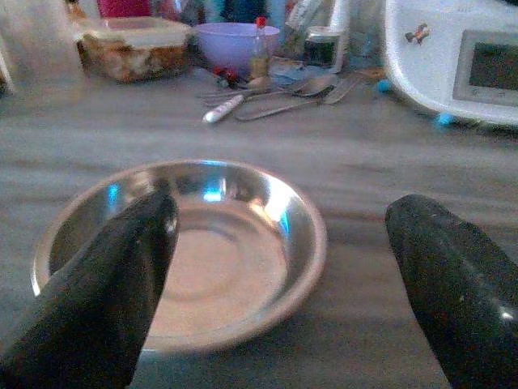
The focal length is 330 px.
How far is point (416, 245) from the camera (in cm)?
8.2
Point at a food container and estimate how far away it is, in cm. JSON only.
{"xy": [130, 49], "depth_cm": 43.6}
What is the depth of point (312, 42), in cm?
52.7
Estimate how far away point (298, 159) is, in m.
0.296
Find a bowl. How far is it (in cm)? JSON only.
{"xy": [248, 258], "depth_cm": 18.7}
